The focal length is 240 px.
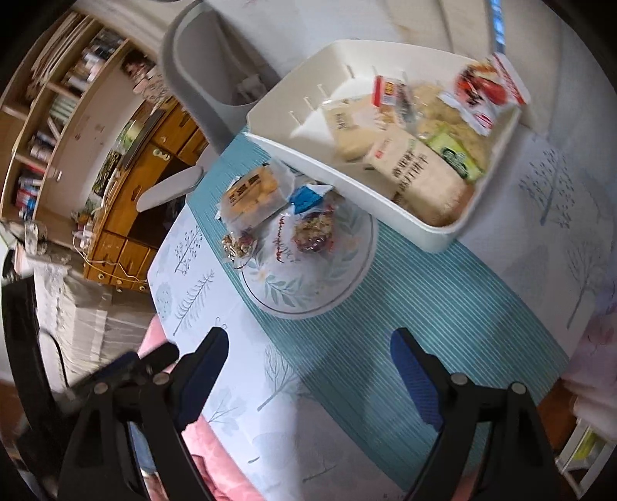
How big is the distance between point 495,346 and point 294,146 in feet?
1.263

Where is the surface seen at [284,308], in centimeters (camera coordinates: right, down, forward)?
(-3.1, 5.3, 28.7)

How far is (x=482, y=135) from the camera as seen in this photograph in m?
0.161

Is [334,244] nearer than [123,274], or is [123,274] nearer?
[334,244]

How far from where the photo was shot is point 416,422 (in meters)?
0.183

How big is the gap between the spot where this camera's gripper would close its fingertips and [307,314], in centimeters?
14.4

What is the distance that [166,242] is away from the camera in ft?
1.560

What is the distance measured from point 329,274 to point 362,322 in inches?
2.65

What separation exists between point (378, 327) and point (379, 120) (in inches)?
10.02

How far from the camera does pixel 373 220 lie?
0.858ft

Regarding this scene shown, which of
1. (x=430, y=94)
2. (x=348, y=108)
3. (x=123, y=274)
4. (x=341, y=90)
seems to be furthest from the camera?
(x=123, y=274)

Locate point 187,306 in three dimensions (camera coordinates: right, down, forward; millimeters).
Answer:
(-221, 75, 383)

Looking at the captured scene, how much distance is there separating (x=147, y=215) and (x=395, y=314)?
4.968 feet

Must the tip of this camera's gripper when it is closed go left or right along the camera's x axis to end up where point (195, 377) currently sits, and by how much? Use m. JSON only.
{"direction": "left", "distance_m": 0.045}

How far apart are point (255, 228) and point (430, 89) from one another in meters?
0.315

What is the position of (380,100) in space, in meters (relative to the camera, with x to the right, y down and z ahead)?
(0.094, -0.221, 0.247)

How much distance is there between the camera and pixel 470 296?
0.632 ft

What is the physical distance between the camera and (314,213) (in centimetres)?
26.7

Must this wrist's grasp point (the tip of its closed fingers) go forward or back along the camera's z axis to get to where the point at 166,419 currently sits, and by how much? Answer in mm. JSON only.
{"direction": "back", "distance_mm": 78}

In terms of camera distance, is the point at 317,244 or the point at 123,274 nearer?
the point at 317,244

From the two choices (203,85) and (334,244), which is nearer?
(334,244)

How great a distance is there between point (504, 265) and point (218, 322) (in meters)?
0.383

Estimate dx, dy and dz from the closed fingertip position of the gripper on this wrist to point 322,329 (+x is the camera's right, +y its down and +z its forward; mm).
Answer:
(14, 35, 129)

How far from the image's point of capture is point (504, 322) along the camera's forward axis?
16.8 cm

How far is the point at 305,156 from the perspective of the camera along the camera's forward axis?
0.700 ft

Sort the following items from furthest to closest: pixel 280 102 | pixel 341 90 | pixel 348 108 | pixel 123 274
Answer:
pixel 123 274 → pixel 341 90 → pixel 280 102 → pixel 348 108

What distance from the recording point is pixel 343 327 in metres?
0.248
